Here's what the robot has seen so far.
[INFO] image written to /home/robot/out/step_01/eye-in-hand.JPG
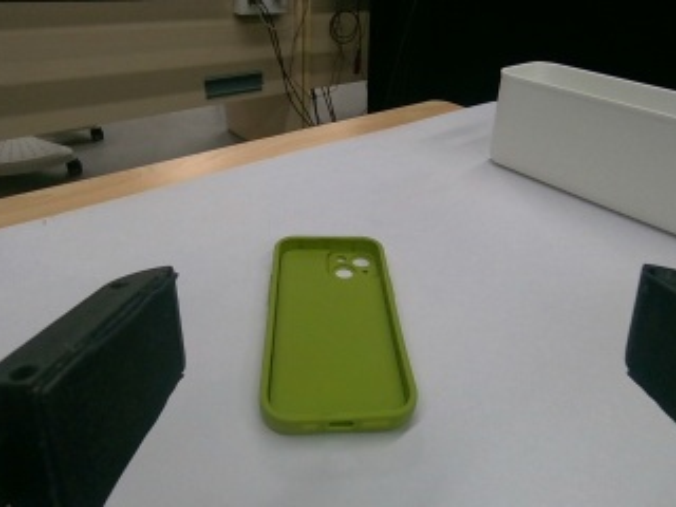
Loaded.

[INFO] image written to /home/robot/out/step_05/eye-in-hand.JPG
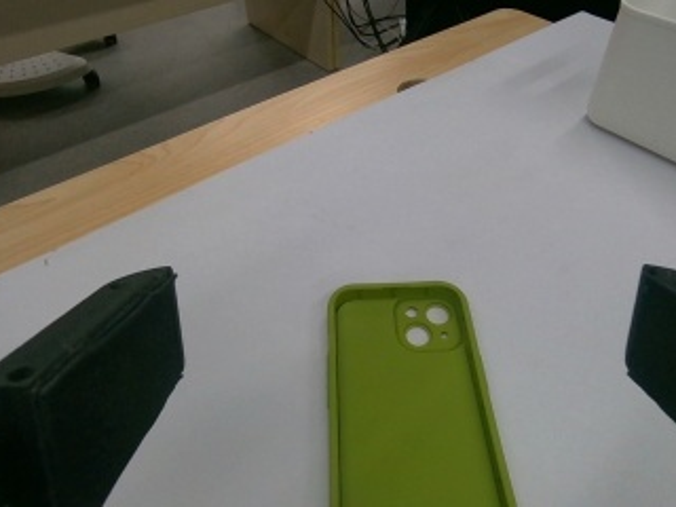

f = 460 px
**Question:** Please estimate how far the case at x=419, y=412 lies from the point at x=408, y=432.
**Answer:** 1.1 cm

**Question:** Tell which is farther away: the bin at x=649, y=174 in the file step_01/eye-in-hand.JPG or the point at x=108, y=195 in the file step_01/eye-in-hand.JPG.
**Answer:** The point at x=108, y=195 in the file step_01/eye-in-hand.JPG

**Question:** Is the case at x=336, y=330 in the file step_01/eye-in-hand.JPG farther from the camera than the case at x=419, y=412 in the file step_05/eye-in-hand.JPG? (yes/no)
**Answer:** Yes

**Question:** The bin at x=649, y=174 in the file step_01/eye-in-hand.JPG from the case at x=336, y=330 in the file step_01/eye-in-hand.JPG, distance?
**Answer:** 30.1 cm

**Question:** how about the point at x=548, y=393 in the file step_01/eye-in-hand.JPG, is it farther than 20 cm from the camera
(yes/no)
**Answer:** Yes

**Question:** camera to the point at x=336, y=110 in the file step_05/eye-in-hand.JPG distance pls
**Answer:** 43.2 cm

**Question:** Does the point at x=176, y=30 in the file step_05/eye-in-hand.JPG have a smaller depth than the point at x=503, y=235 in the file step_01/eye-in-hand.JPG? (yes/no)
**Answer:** No

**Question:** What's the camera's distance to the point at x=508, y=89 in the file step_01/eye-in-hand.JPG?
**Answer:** 43.7 cm

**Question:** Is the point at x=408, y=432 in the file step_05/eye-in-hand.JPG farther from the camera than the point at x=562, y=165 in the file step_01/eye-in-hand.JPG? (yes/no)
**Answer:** No

